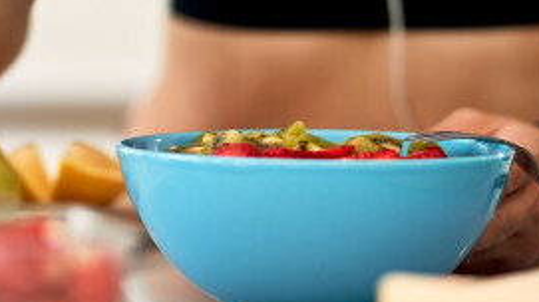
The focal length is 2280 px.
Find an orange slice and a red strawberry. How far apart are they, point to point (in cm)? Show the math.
Orange slice: at (88, 175), depth ≈ 108.3 cm
Red strawberry: at (16, 259), depth ≈ 73.9 cm
Difference across the image ≈ 3.0 cm
Depth difference = 108.3 - 73.9 = 34.4 cm
Total distance = √(difference across the image² + depth difference²) = √(3.0² + 34.4²) = 34.5 cm
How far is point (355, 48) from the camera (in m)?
1.459
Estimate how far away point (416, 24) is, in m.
1.448
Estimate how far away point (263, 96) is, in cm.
148.2
